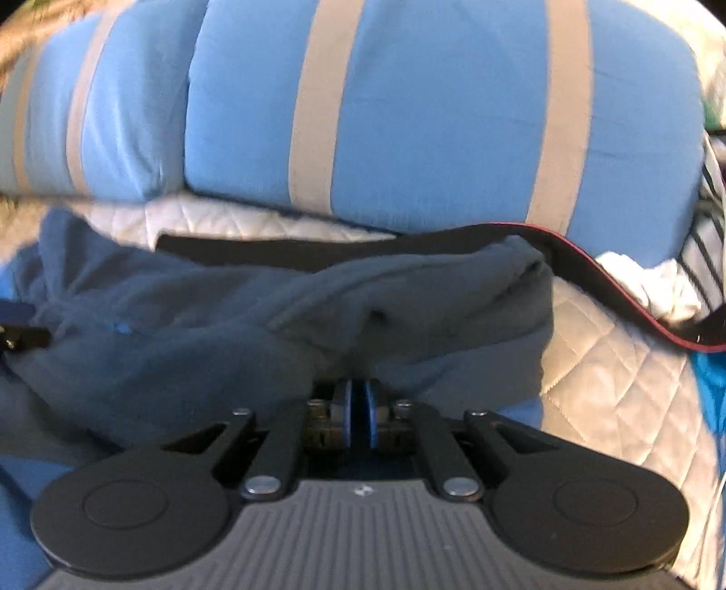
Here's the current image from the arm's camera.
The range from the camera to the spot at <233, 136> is 275mm.
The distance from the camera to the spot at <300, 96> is 243mm.
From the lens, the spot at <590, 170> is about 211mm away.
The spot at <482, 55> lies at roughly 197mm from the camera.
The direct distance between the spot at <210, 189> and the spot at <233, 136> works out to 67mm.
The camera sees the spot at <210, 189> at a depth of 315mm.
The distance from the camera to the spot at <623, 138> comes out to 190mm.
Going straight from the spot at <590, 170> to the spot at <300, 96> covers 247mm.
